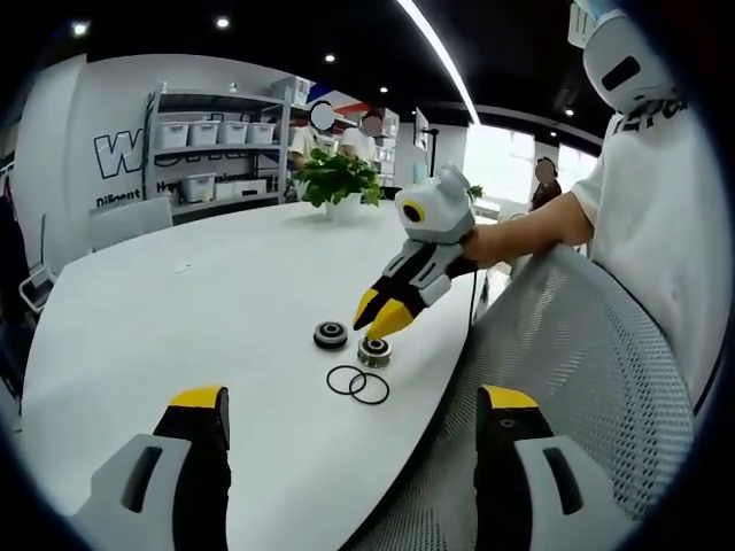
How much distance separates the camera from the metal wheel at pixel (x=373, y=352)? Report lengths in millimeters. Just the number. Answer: 275
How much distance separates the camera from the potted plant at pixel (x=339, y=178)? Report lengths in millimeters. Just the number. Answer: 872
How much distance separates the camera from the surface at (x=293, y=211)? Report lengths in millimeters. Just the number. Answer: 1180
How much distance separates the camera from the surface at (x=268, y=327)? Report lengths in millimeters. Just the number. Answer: 327
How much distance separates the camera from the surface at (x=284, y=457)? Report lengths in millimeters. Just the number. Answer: 160
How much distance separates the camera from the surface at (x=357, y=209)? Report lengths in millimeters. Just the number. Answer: 997
